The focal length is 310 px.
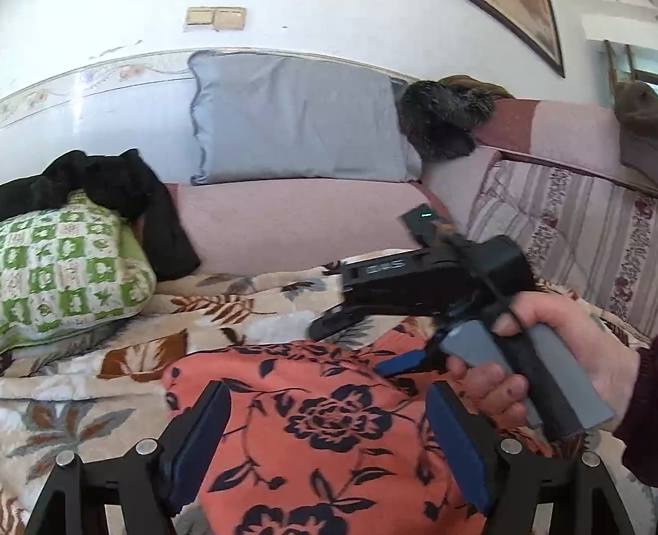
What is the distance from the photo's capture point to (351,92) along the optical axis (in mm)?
756

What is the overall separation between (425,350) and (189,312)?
36.5 centimetres

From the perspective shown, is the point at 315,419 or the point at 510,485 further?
the point at 315,419

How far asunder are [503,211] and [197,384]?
0.821 meters

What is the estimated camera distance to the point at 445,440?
8.5 cm

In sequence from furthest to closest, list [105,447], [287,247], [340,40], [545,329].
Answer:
[340,40] → [287,247] → [105,447] → [545,329]

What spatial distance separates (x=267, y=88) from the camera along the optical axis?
64.8 centimetres

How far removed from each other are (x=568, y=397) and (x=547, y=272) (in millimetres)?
635

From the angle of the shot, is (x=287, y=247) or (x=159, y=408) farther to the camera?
(x=287, y=247)

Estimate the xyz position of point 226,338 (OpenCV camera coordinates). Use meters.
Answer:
(-0.134, 0.091, 0.374)

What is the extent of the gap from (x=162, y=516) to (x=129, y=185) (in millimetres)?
579

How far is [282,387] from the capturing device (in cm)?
23.9

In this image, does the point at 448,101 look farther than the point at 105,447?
Yes

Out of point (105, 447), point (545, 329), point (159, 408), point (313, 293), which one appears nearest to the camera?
point (545, 329)

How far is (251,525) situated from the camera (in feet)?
0.400

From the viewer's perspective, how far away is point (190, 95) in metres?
0.655

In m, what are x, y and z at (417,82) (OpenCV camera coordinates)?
(0.282, -0.609, 0.833)

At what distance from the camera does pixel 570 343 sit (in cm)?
13.2

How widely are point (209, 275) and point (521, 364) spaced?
49.6cm

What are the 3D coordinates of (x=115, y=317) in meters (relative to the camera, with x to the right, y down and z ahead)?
(-0.305, 0.062, 0.352)

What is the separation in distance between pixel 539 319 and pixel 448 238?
0.275 ft

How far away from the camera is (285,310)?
484 mm

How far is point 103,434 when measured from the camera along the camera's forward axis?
0.677ft
